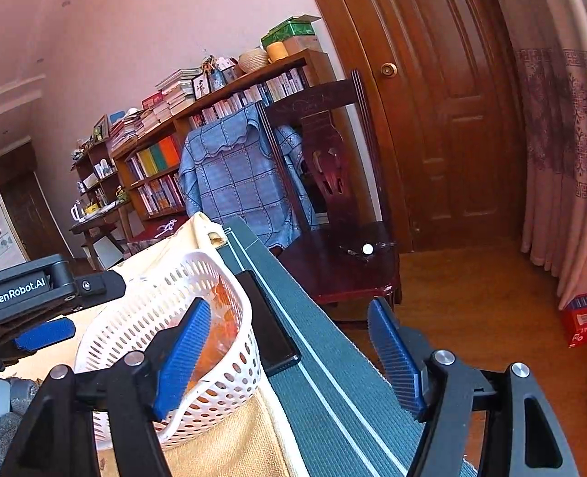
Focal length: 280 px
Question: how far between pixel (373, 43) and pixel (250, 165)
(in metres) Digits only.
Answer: 0.783

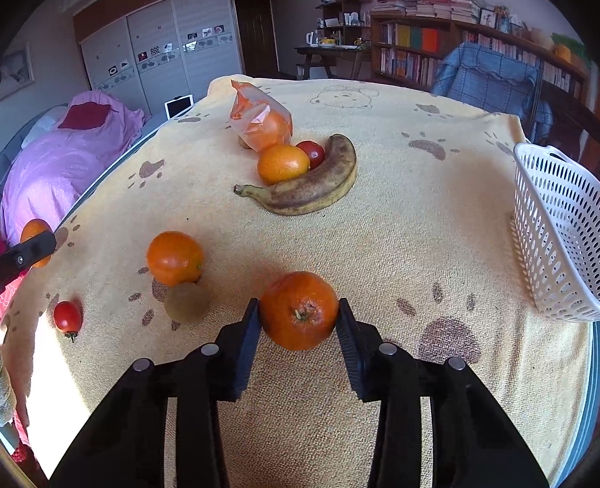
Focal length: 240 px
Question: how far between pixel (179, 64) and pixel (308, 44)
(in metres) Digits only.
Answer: 1.973

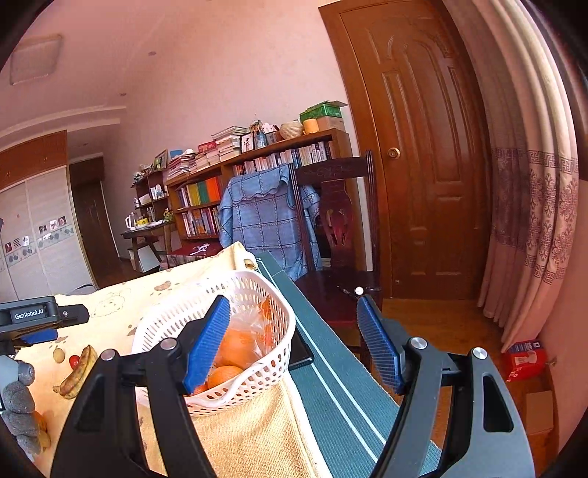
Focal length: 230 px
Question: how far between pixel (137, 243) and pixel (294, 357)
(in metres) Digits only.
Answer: 3.212

